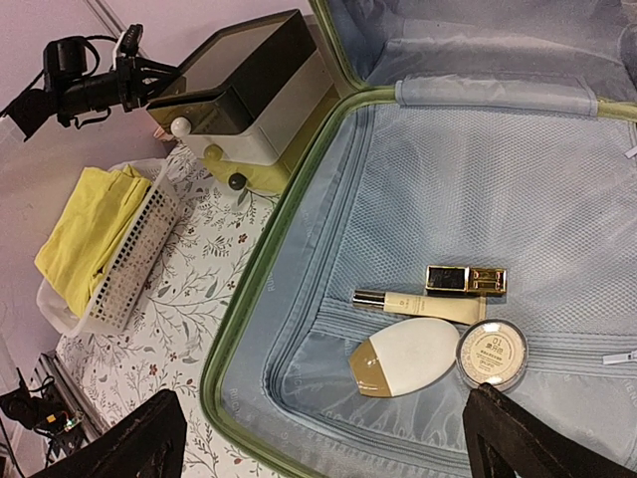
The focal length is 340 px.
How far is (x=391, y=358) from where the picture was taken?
0.880 feet

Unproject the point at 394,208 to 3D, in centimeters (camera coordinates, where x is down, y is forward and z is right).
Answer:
(-3.0, 34.5, 7.7)

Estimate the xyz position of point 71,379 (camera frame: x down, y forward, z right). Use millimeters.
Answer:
(283, 506, -496)

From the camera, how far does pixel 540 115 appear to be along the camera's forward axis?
0.987 ft

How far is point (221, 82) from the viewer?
364mm

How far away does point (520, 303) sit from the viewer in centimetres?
26.7

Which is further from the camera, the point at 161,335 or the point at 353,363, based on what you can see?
the point at 161,335

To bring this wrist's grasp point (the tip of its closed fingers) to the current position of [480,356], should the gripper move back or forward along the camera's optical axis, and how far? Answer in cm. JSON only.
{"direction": "forward", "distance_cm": 14.9}

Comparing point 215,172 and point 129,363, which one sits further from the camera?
point 215,172

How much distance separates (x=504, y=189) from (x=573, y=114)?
128mm

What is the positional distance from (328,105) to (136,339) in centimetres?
49.4

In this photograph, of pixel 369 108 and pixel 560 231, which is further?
pixel 369 108

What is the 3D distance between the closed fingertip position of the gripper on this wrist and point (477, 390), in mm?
47

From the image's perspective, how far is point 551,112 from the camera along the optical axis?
0.968ft

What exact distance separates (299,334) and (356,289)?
0.223 ft

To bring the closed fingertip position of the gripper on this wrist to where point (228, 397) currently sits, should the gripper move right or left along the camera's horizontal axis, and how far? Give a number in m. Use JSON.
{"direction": "left", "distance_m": 0.081}

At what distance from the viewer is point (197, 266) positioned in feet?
1.719

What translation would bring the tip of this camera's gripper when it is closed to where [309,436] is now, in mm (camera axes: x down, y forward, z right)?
(102, 139, -10)

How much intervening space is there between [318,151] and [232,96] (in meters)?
0.126

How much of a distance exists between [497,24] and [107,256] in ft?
2.135

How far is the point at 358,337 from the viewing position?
0.300 meters

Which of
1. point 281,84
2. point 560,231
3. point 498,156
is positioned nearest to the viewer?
point 560,231

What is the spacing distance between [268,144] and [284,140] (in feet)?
0.096

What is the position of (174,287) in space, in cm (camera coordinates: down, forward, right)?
(8.2, 52.0, -24.0)

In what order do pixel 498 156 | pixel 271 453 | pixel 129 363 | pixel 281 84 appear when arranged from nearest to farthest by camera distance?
pixel 271 453, pixel 498 156, pixel 281 84, pixel 129 363

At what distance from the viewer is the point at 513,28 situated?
338 millimetres

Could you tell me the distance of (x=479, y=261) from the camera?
0.302 metres
